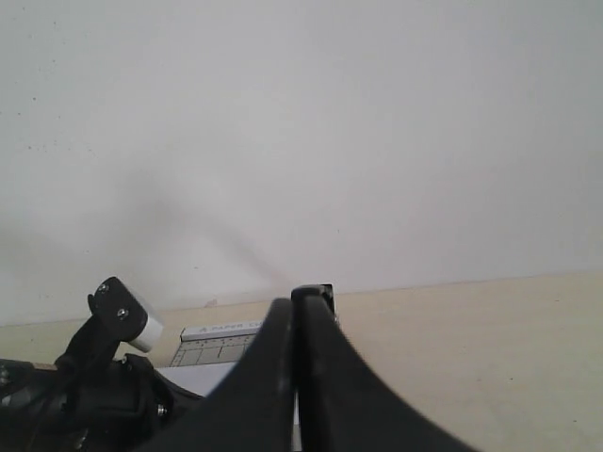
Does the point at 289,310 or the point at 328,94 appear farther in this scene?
the point at 328,94

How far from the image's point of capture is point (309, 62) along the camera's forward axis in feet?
1.943

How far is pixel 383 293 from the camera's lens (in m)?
0.674

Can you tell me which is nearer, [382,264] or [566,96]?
[566,96]

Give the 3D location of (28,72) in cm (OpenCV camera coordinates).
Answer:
(-36.2, -17.8, 62.5)

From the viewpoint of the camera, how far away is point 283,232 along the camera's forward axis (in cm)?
66.8

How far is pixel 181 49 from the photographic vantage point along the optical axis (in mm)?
599

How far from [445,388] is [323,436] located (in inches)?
17.82

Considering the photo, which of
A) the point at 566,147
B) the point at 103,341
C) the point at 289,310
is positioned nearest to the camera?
the point at 289,310

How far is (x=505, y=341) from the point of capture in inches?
20.71

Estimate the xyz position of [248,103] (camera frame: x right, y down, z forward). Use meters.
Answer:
(-0.069, -0.137, 0.614)

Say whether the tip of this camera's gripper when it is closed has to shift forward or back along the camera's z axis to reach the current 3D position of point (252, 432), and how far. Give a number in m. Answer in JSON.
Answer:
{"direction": "back", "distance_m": 0.058}

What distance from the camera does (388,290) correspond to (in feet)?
2.236

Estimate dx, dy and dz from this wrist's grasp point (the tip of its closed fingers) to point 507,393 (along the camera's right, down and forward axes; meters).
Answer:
(0.199, 0.147, 0.328)

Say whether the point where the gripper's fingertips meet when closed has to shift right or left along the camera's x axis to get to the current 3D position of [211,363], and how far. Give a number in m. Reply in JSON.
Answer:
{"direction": "left", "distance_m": 0.095}

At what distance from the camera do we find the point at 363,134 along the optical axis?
2.020 feet

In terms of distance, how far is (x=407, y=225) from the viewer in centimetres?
65.1

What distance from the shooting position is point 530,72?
0.577 m

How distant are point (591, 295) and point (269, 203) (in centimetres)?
43.2

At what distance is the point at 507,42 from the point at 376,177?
226mm

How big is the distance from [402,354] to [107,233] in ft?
1.476

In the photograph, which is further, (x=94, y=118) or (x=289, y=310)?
(x=94, y=118)

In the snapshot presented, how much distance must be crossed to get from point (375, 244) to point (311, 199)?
4.45 inches

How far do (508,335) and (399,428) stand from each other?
0.534 m

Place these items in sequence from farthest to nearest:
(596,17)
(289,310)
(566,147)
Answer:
(566,147) > (596,17) > (289,310)

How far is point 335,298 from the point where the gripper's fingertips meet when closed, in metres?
0.575

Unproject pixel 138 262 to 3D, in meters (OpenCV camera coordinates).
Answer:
(-0.242, 0.084, 0.701)
